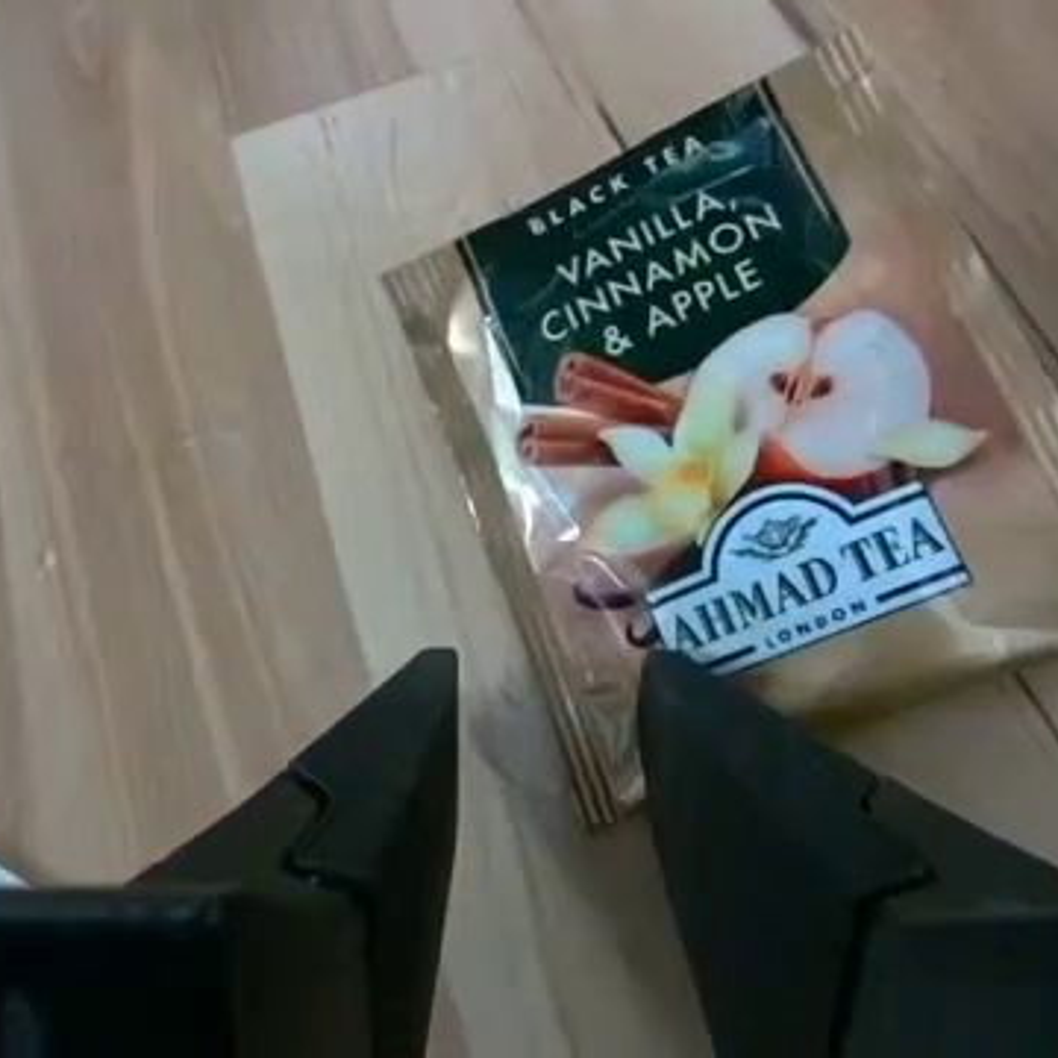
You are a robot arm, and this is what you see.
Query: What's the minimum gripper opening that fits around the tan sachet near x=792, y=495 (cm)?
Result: Just about 6.9 centimetres.
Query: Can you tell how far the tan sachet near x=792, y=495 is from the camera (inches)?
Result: Its depth is about 4.2 inches.
